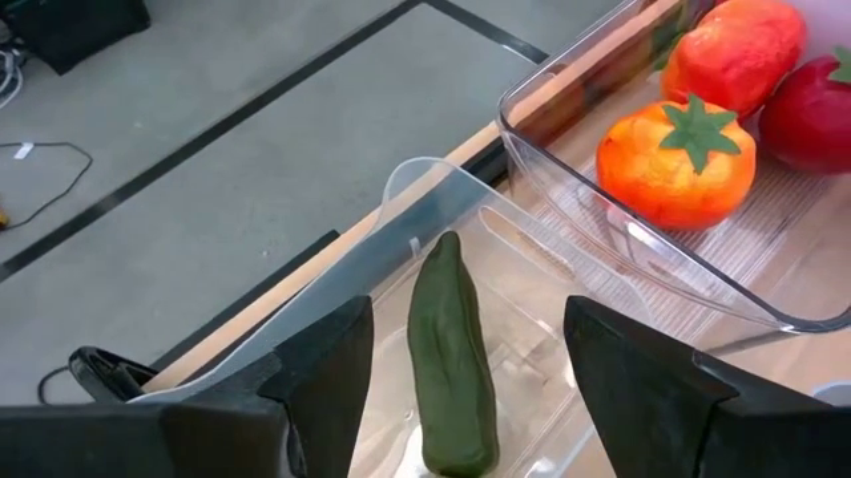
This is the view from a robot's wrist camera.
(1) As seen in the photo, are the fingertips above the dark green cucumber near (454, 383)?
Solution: yes
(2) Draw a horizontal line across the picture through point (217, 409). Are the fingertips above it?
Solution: yes
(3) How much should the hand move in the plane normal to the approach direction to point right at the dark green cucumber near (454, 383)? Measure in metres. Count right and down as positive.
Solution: [0.001, 0.077]
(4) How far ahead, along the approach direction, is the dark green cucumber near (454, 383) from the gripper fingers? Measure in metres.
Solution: 0.073
